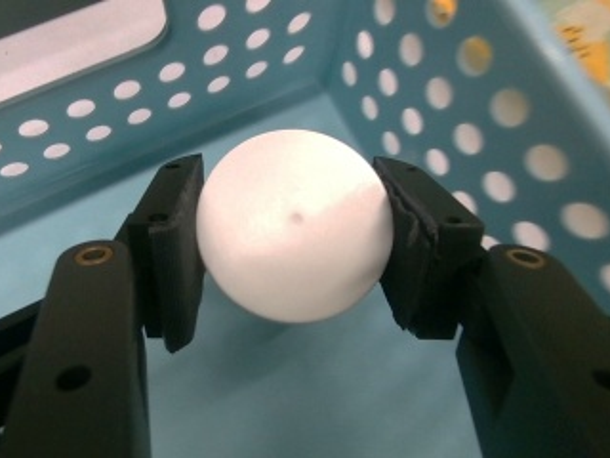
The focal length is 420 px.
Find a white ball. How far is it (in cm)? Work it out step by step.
Location: (296, 224)
Edges: (197, 226), (391, 226)
Span in pixels = 391 - 197 = 194 px
Actual span ≈ 3.8 cm
Distance from the camera = focal length × actual span / span in pixels = 420 × 3.8 / 194 = 8.2 cm
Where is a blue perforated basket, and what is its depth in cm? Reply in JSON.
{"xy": [454, 90], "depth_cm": 10.9}
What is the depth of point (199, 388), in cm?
14.0
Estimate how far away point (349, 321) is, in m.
0.149
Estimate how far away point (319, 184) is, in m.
0.079
